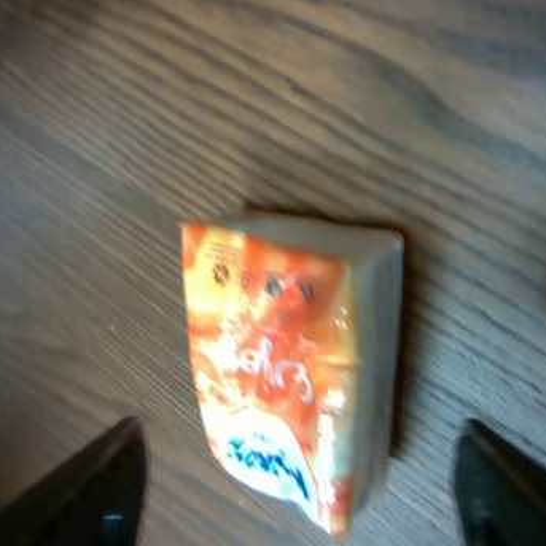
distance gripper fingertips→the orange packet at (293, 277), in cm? Approximately 3.6 centimetres
